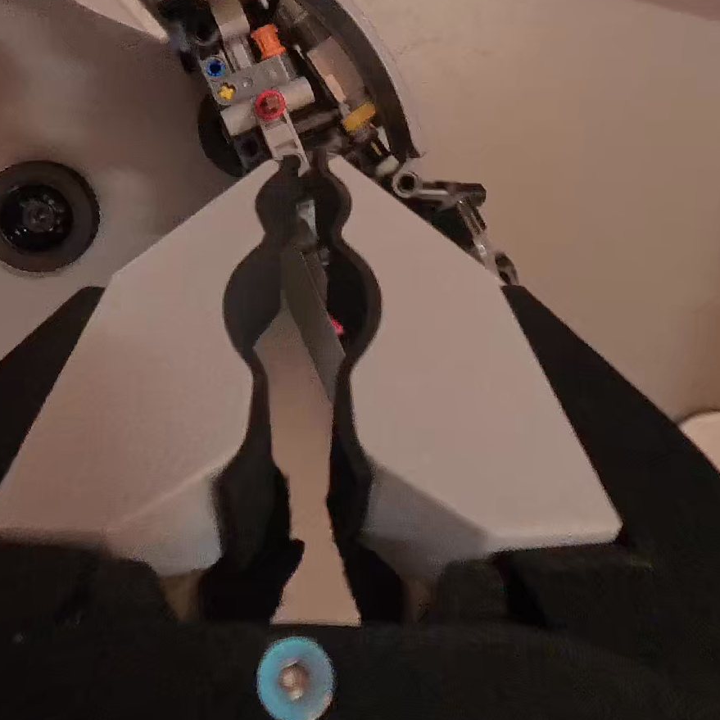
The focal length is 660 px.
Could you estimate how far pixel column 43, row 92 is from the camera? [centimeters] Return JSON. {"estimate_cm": 23.3}
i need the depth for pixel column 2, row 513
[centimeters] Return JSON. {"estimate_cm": 6.6}
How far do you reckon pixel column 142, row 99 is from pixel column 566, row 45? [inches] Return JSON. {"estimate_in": 7.2}
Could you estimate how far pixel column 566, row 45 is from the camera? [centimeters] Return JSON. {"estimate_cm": 27.1}
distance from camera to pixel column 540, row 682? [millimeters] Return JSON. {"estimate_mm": 57}
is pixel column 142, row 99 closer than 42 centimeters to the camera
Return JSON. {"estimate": true}
